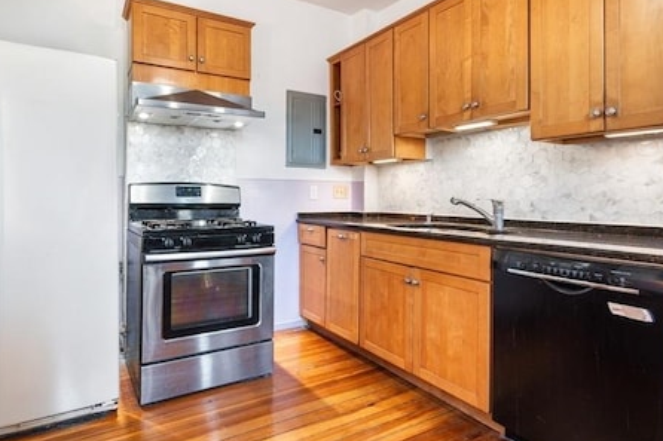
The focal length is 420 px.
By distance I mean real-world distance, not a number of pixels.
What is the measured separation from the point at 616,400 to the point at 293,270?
2338 mm

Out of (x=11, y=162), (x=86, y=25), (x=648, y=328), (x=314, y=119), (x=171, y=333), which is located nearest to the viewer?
(x=648, y=328)

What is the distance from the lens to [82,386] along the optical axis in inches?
78.9

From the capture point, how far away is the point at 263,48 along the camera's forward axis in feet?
10.9

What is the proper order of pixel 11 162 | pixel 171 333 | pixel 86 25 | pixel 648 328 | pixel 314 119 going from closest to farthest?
1. pixel 648 328
2. pixel 11 162
3. pixel 171 333
4. pixel 86 25
5. pixel 314 119

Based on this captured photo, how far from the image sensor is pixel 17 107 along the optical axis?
5.84ft

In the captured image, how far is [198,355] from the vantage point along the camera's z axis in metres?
2.36

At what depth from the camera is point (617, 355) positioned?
1.58m

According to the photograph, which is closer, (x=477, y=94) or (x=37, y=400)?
(x=37, y=400)

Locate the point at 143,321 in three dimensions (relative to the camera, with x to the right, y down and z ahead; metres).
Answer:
(-1.01, 0.54, 2.20)

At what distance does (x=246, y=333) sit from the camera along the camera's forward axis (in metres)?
2.54

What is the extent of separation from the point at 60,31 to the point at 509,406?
11.0 feet

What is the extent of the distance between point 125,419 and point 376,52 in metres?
2.85

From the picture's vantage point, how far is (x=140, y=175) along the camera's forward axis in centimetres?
277

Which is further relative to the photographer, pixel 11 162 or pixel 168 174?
pixel 168 174

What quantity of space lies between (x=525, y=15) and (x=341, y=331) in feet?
7.18

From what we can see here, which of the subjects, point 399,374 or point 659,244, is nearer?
point 659,244

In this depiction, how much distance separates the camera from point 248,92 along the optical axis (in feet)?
9.88

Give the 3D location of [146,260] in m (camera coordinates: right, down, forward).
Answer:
(-0.99, 0.21, 2.19)

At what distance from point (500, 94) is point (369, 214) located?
66.2 inches

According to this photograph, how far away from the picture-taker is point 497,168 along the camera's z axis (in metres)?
2.79

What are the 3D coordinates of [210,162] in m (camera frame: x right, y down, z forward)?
(-0.90, -0.43, 3.06)

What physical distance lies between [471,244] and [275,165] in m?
1.82
